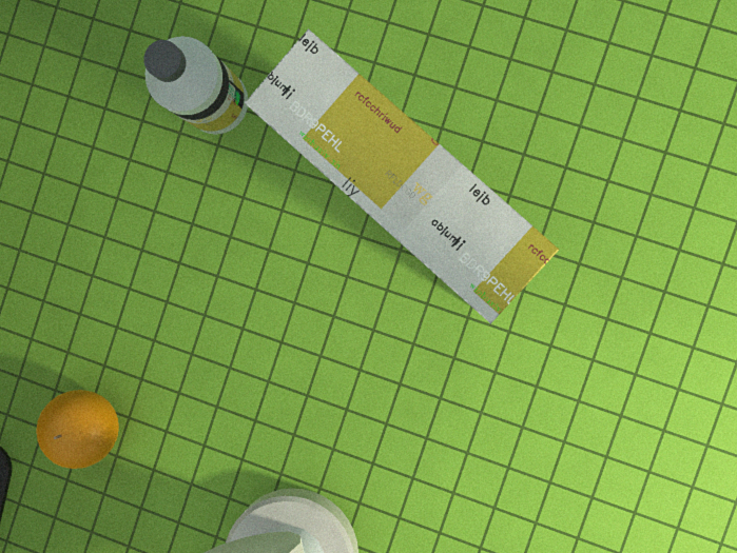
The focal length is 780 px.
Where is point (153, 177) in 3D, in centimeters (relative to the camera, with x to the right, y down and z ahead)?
(-21.0, -9.7, 76.2)

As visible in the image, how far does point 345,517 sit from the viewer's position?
73.2 centimetres

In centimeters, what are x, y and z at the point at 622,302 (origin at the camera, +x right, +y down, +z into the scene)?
(23.3, 2.4, 71.6)

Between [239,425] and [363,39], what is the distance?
38.8cm

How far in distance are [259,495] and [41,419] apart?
214 mm

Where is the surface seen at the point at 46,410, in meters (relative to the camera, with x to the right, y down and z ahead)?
(-0.295, 0.123, 0.712)

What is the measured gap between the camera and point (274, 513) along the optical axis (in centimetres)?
71.1

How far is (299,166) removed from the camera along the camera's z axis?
0.748 m

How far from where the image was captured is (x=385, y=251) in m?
0.739

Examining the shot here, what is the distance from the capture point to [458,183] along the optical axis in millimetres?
435

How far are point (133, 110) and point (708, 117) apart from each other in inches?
21.29

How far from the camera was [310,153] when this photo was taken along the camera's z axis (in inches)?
17.47

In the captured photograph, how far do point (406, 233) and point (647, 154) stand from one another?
37.3cm

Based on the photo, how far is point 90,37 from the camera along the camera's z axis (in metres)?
0.770

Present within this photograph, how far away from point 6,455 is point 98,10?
0.451 metres

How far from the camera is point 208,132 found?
74.9 centimetres

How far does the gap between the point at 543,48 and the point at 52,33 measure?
1.572 feet

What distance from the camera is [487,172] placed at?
0.730m
